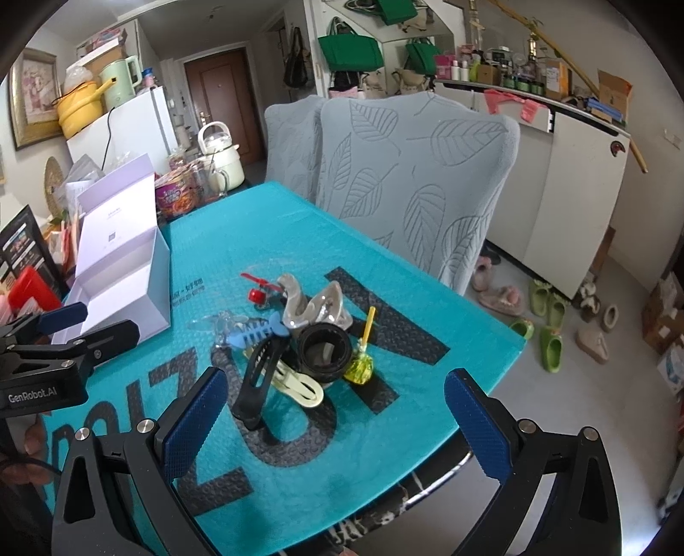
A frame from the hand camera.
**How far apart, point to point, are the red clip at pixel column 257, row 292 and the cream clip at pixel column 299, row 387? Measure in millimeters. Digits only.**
134

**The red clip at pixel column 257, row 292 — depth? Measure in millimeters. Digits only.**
285

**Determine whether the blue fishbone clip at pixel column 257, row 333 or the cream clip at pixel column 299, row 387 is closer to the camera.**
cream clip

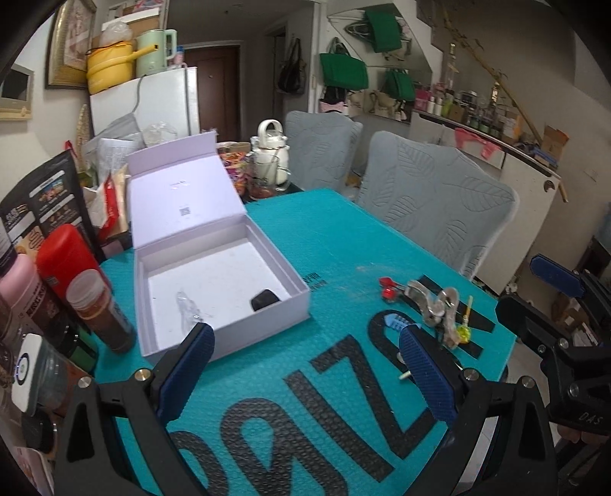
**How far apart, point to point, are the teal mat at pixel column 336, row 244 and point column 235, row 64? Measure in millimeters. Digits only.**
4009

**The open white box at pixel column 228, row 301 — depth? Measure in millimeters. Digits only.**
335

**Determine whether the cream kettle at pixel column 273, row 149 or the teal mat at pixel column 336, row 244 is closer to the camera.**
teal mat

